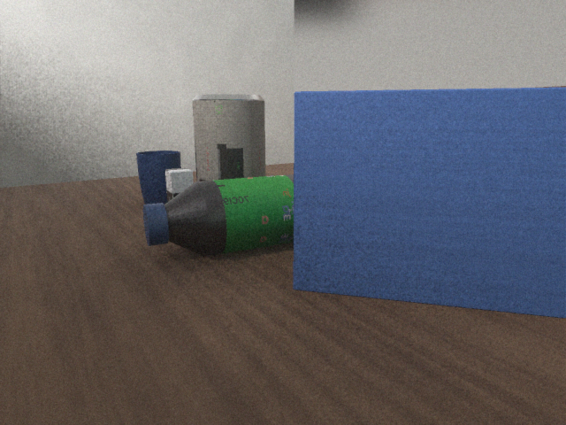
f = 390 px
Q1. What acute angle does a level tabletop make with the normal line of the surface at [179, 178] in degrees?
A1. 0 deg

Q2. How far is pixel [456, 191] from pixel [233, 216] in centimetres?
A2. 15 cm

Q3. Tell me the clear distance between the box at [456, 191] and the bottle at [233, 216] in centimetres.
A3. 2 cm

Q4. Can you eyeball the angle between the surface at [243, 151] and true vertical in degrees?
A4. 0 deg

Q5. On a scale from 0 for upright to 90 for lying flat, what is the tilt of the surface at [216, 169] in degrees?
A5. 0 deg

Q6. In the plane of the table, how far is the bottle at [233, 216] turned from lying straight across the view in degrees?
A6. 26 deg

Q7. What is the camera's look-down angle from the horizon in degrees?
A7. 14 deg

